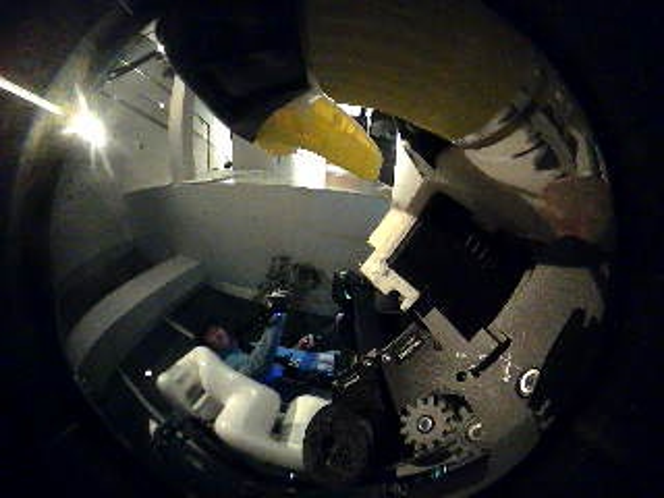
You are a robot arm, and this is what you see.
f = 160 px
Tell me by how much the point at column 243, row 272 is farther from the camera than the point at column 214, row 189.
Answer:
The gap is 0.43 m.
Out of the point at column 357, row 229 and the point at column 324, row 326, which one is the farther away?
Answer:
The point at column 324, row 326 is the more distant one.
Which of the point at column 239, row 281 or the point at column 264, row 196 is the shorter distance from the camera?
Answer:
The point at column 264, row 196, it seems.
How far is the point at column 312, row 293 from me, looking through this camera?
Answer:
2.29 m from the camera.
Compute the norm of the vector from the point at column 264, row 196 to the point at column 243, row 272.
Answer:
They're about 1.27 m apart.
